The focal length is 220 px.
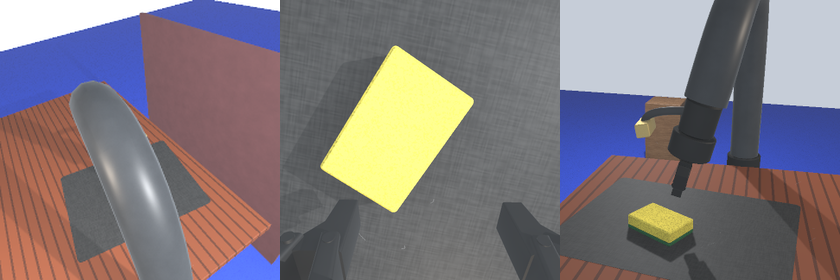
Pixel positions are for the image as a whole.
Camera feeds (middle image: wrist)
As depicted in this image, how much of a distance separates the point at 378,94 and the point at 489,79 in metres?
0.087

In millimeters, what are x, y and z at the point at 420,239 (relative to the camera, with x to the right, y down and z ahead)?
(1, 90, 197)

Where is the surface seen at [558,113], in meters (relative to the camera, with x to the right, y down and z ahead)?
(0.110, -0.021, 0.180)

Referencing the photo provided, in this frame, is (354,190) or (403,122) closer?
(403,122)

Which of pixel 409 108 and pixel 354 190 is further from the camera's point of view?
pixel 354 190

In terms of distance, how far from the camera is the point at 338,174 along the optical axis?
15.4 centimetres

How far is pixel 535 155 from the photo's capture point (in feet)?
0.609

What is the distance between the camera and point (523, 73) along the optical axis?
0.172m

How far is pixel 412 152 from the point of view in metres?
0.154

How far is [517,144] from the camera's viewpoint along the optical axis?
0.602 ft

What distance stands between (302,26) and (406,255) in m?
0.210

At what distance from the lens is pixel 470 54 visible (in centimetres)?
16.8

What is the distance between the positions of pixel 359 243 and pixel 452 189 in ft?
0.323

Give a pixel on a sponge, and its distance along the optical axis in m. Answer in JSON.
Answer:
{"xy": [396, 130], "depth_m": 0.150}

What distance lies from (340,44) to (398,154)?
0.312 feet

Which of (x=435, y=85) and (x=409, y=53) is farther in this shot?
(x=409, y=53)

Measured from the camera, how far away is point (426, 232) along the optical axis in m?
0.196

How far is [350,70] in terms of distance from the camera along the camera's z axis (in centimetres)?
16.6
